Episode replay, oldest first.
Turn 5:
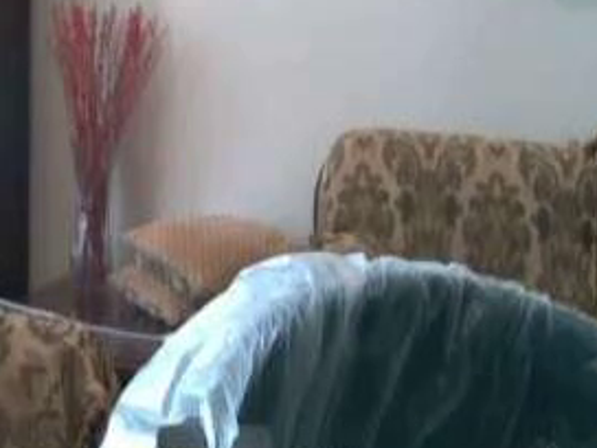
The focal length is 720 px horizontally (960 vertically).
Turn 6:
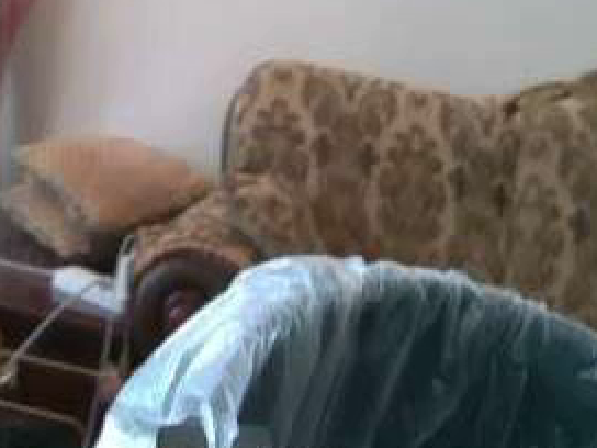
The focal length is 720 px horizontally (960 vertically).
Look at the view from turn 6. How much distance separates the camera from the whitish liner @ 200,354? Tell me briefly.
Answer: Looks like 0.7 ft.
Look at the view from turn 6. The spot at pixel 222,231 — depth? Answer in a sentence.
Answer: That's 4.8 ft.
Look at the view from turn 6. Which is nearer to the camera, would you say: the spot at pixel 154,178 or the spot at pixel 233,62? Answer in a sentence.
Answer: The nearer one is the spot at pixel 154,178.
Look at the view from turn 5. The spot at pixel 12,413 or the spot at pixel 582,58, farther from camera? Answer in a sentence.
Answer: The spot at pixel 582,58 is further away.
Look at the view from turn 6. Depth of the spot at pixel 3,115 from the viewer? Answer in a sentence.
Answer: The spot at pixel 3,115 sits about 7.3 ft away.
